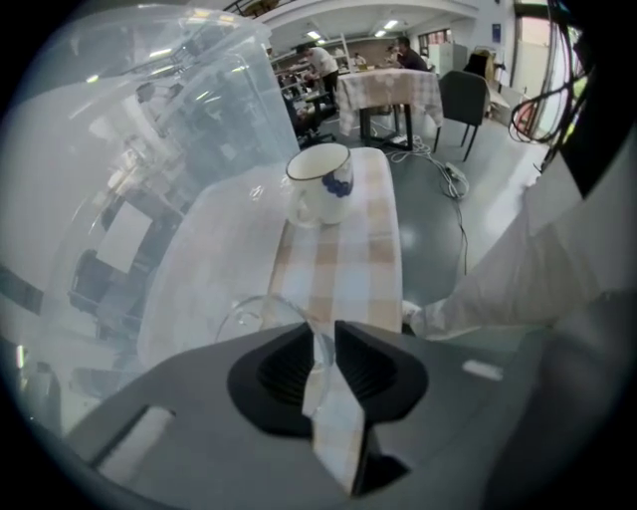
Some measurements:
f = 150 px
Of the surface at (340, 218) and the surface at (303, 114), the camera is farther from the surface at (303, 114).
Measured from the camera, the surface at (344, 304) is 15 cm away.
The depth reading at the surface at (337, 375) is 12 cm.
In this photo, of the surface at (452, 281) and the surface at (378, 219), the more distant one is the surface at (452, 281).
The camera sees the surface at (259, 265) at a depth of 21 cm.
